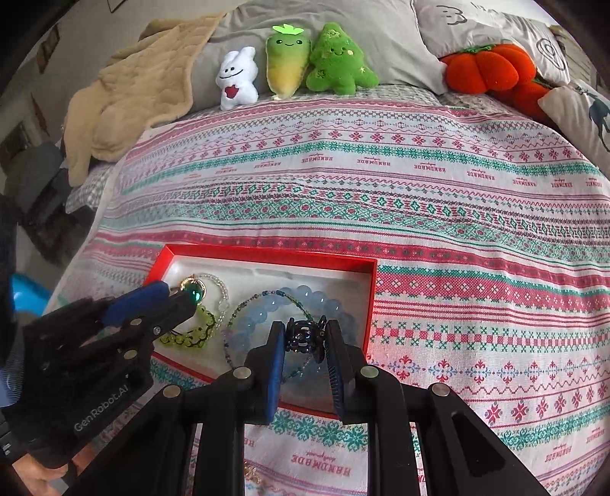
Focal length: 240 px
Prompt: Would you say the point at 350,397 or the point at 267,198 is farther from the camera?
Response: the point at 267,198

Prompt: Depth-wise, which is further back, the point at 360,273 or the point at 283,69?
Response: the point at 283,69

Prompt: Checking: how far is the point at 166,289 from my camera right now?
Response: roughly 15.1cm

Prompt: Tell me the distance from the viewpoint to the point at 377,125.
Response: roughly 26.9cm

Prompt: Tell me how far into the scene the point at 158,384 sits, measured from the camera.
Response: roughly 16.3cm

Prompt: From the point at 166,289, how far is the point at 158,384?
Response: roughly 9.6cm

